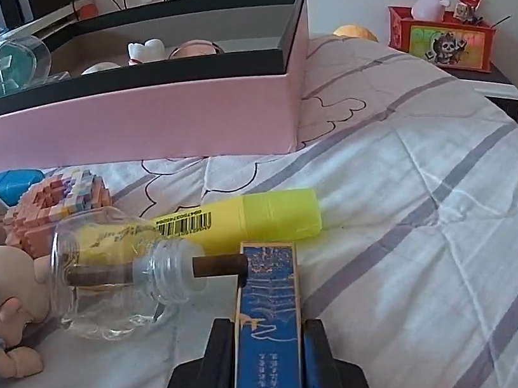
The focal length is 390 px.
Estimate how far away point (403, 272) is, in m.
0.140
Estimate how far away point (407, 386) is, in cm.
10.7
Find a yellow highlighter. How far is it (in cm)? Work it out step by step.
Pixel: (280, 214)
Opposite edges: (232, 197), (240, 244)
Span in pixels = sqrt((240 - 232)^2 + (244 - 197)^2) = 48 px
Actual span ≈ 2.0 cm
Distance = focal length * actual span / span in pixels = 390 * 2.0 / 48 = 16.2 cm
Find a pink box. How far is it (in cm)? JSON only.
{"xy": [252, 113], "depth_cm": 19.8}
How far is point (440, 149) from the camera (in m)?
0.197
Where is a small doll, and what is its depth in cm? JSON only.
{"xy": [2, 288], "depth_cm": 11.9}
